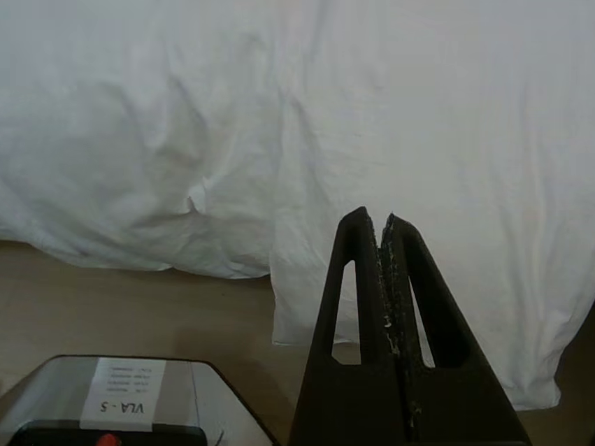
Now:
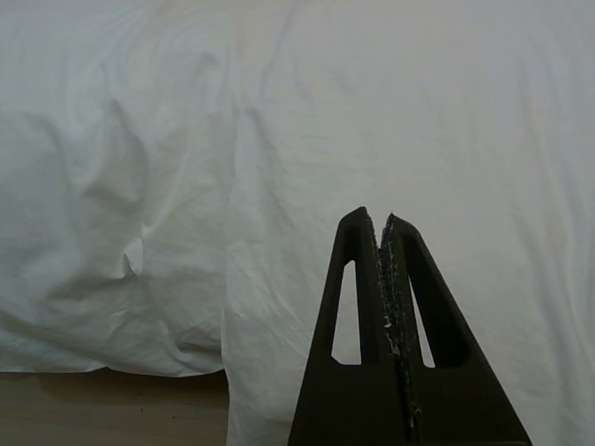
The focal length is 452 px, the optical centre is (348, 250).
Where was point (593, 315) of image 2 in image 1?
[548, 281]
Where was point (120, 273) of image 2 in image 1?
[186, 209]
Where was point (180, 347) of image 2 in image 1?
[233, 260]
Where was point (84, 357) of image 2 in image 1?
[157, 261]
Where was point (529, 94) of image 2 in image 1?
[527, 110]
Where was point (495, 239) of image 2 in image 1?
[481, 227]
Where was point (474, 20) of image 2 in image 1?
[493, 24]
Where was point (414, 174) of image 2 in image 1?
[425, 172]
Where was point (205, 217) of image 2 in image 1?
[256, 179]
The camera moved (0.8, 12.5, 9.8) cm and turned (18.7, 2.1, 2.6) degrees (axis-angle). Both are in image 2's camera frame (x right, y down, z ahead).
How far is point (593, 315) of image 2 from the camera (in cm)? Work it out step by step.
Same point in image 1: (548, 281)
Lens distortion: small
Corrected for the turn = (548, 281) rotated by (-18.7, -2.1, -2.6) degrees = (547, 427)
Shift in y = 427 - 315 = 112 px
Pixels from centre = 427 - 250 = 177 px
Depth = (focal length * move down - pixels from centre * move ahead) / shift = (452 * 12.5 - 177 * 9.8) / 112 = (5650 - 1734.6) / 112 = 3915.4 / 112 = 35.0 cm
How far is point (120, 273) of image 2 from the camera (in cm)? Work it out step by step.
Same point in image 1: (186, 209)
Lens distortion: small
Corrected for the turn = (186, 209) rotated by (-18.7, -2.1, -2.6) degrees = (164, 367)
Shift in y = 367 - 273 = 94 px
Pixels from centre = 367 - 250 = 117 px
Depth = (focal length * move down - pixels from centre * move ahead) / shift = (452 * 12.5 - 117 * 9.8) / 94 = (5650 - 1146.6) / 94 = 4503.4 / 94 = 47.9 cm
